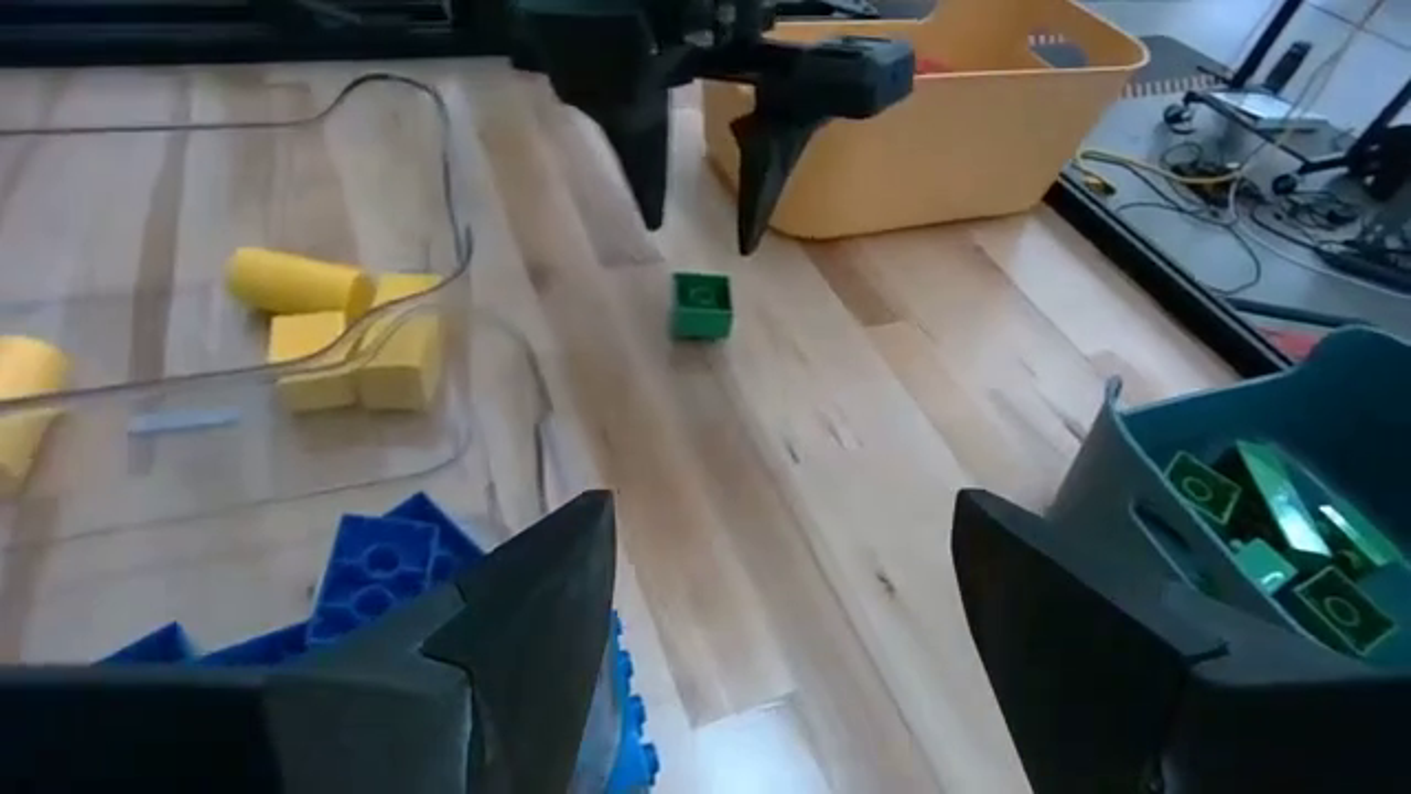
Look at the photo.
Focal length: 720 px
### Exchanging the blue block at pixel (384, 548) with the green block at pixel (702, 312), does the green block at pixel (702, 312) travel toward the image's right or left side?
Left

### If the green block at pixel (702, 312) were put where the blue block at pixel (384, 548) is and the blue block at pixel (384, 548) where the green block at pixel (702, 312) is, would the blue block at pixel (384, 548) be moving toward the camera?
No

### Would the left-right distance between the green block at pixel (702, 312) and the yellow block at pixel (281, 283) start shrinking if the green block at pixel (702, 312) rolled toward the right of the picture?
No

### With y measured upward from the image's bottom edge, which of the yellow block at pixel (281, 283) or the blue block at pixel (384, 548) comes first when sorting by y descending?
The yellow block

